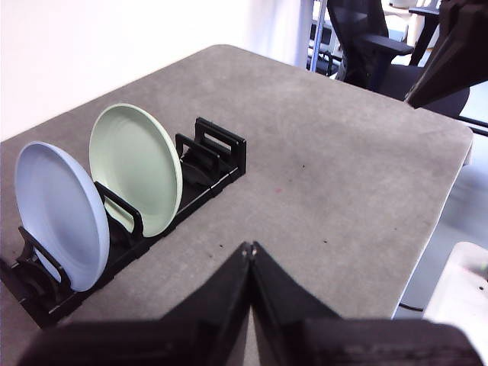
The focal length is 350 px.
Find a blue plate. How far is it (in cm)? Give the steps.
Position in the image: (59, 213)
Edge pixels: (24, 147), (99, 278)
Size in pixels = sqrt((99 - 24)^2 + (278 - 147)^2) = 151 px
Real size ≈ 19.7 cm
Depth = focal length * real size / size in pixels = 350 * 19.7 / 151 = 45.7 cm
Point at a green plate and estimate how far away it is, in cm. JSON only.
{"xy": [137, 168], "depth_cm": 53.5}
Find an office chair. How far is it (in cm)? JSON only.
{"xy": [374, 46], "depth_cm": 133.6}
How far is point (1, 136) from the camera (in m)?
0.71
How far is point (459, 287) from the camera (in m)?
0.54
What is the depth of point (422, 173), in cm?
67.4
